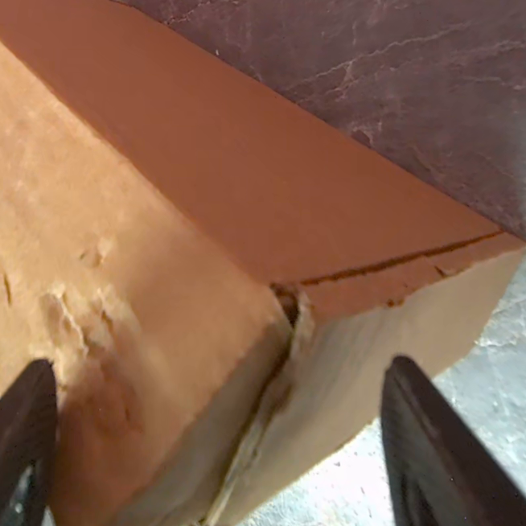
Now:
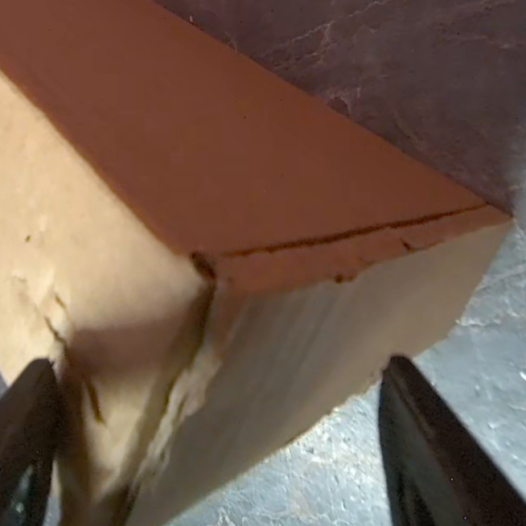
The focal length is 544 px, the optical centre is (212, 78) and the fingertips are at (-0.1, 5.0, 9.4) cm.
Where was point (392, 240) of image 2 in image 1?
[428, 267]
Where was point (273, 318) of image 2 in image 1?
[338, 341]
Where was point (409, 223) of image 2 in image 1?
[440, 251]
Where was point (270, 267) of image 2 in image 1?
[336, 294]
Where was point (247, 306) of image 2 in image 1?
[321, 330]
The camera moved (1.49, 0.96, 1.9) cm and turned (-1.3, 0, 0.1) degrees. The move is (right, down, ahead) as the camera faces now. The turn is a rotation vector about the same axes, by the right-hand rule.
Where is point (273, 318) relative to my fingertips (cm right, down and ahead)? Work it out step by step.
Same point in image 1: (338, 341)
Lens distortion: small
With the camera's turn undone = (338, 341) rotated by (1.3, 0, -0.1) degrees = (337, 326)
Disparity in x = 337 − 273 = 64 px
Pixels from centre = 337 − 212 = 125 px
Depth = (focal length × move right − pixels from centre × move ahead) / disparity = (544 × 1.49 − 125 × 1.9) / 64 = (810.56 − 237.5) / 64 = 573.06 / 64 = 9.0 cm
Right of the camera ≈ 1.0 cm
Down from the camera ≈ 3.7 cm
Offset = (right, down, depth) − fingertips = (1.0, 3.7, 9.0) − (-0.1, 5.0, 9.4) = (1.1, -1.3, -0.4) cm
Would the fingertips close on that exact spot? maybe
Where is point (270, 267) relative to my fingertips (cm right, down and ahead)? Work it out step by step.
Same point in image 1: (336, 294)
Lens distortion: small
With the camera's turn undone = (336, 294) rotated by (1.3, 0, -0.1) degrees = (335, 280)
Disparity in x = 335 − 270 = 65 px
Pixels from centre = 335 − 212 = 123 px
Depth = (focal length × move right − pixels from centre × move ahead) / disparity = (544 × 1.49 − 123 × 1.9) / 65 = (810.56 − 233.7) / 65 = 576.86 / 65 = 8.9 cm
Right of the camera ≈ 0.9 cm
Down from the camera ≈ 2.9 cm
Offset = (right, down, depth) − fingertips = (0.9, 2.9, 8.9) − (-0.1, 5.0, 9.4) = (1.0, -2.1, -0.5) cm
Would the fingertips close on that exact spot? no
